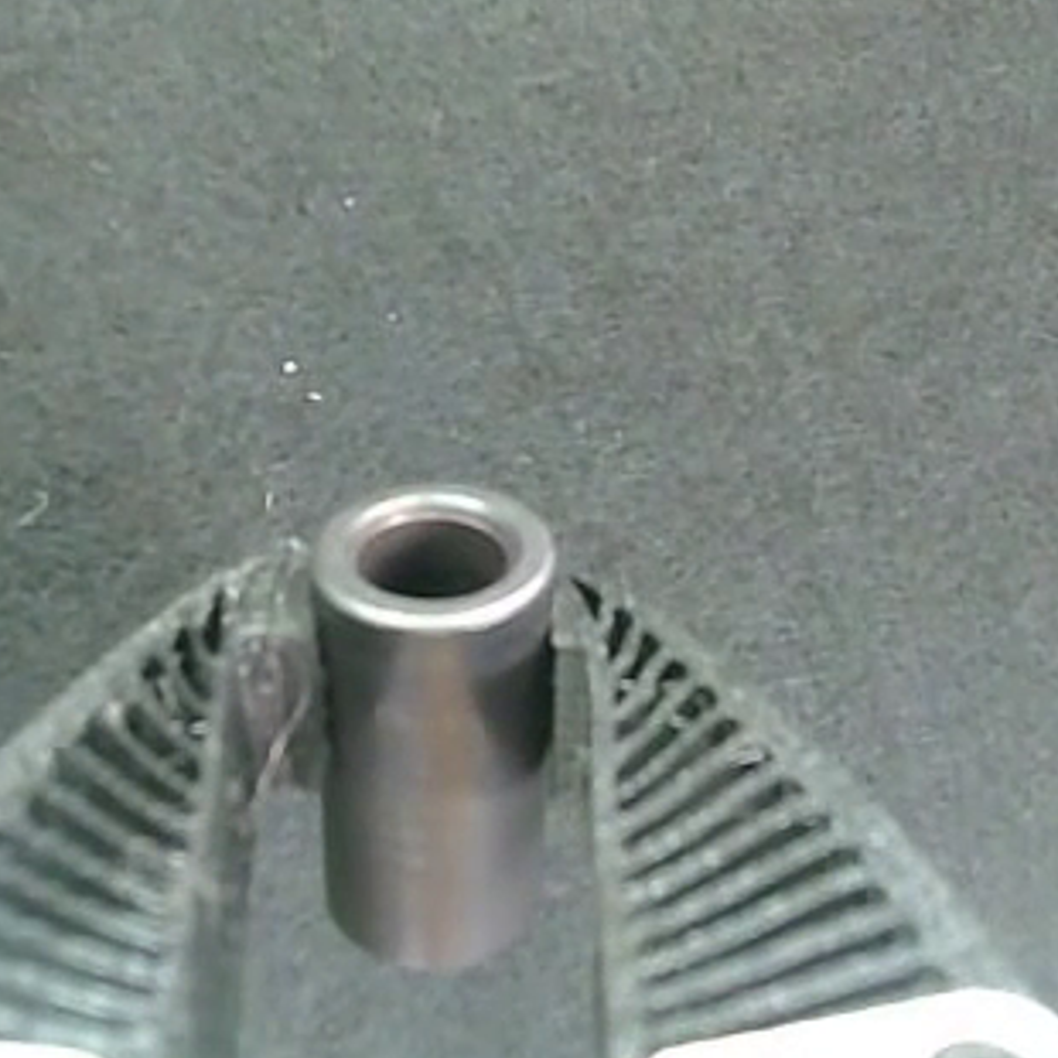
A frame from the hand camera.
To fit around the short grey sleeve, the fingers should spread two centimetres.
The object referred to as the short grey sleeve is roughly four centimetres long.
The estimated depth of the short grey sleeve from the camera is twelve centimetres.
